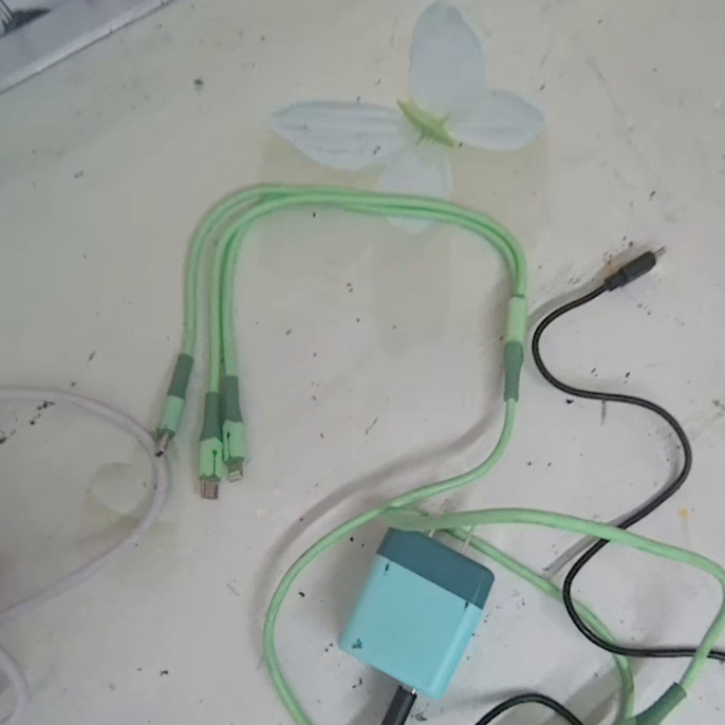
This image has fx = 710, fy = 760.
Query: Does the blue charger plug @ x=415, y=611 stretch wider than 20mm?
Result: Yes
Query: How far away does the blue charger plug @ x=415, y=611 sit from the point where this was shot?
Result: 240mm
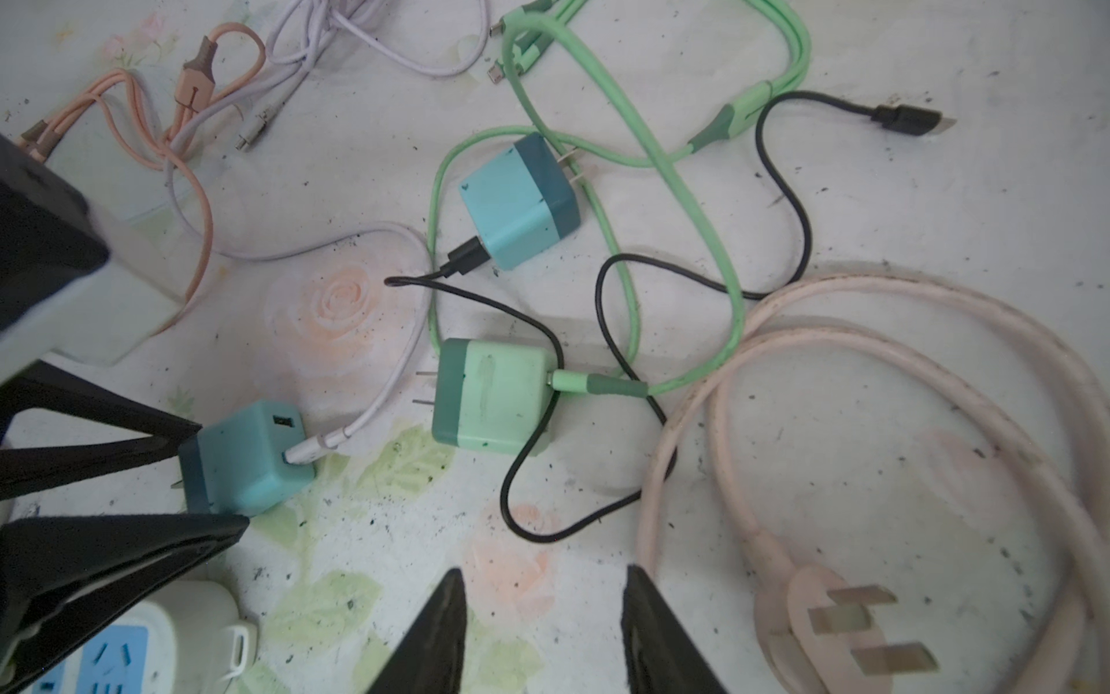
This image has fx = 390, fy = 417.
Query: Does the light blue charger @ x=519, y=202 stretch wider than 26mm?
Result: Yes
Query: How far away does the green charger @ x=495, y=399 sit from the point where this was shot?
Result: 151mm
